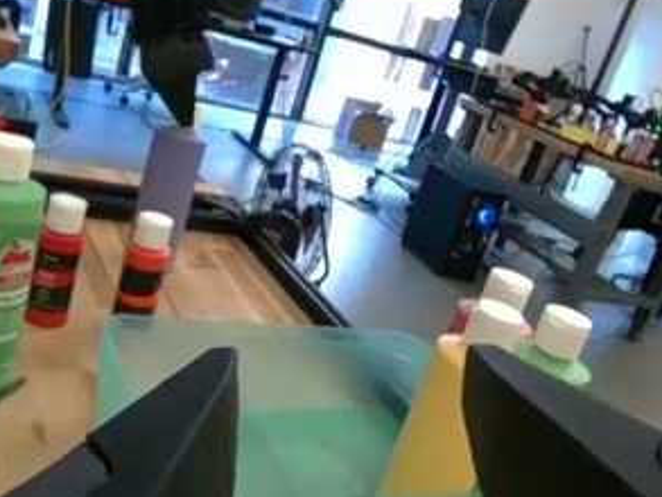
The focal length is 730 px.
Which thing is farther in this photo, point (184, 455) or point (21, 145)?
point (21, 145)

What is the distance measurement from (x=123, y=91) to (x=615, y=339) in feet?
11.07

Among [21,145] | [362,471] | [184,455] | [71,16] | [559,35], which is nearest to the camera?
[184,455]

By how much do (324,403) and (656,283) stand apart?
3461 mm

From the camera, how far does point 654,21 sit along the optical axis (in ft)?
16.15

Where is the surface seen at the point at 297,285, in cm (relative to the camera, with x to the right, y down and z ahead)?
(-3.5, 3.8, 75.1)

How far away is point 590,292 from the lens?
3538 millimetres

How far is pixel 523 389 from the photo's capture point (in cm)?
9.0

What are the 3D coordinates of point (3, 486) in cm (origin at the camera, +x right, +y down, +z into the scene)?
(-17.7, 12.9, 38.6)

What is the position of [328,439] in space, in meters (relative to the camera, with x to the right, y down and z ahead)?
(-0.002, 0.137, 0.526)

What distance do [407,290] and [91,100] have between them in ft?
8.56

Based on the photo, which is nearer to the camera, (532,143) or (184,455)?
(184,455)

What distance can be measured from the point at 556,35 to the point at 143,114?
116.07 inches

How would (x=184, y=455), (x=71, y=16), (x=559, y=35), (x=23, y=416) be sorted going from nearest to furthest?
1. (x=184, y=455)
2. (x=23, y=416)
3. (x=71, y=16)
4. (x=559, y=35)

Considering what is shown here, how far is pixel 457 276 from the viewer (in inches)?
148.01

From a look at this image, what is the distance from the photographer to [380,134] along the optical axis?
18.040ft

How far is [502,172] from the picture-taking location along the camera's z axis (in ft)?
12.38

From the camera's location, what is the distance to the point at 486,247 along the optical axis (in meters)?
3.80

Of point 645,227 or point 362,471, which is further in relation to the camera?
point 645,227

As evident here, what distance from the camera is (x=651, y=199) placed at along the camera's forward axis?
11.372 feet

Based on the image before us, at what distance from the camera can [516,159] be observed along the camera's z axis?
397.1cm

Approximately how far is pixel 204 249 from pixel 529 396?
0.73 meters

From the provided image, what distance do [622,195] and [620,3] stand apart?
8.042 feet
